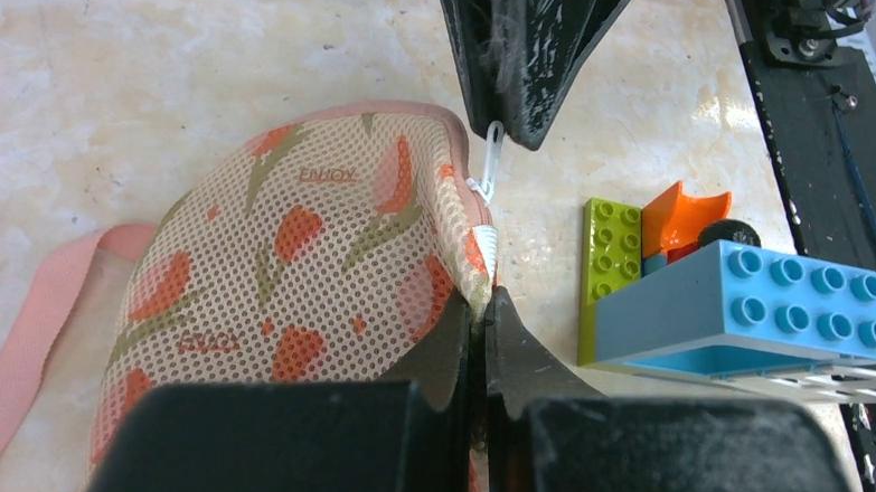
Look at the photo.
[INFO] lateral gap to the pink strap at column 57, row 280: Left by 19.0 centimetres
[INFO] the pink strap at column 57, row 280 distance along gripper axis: 4.1 centimetres
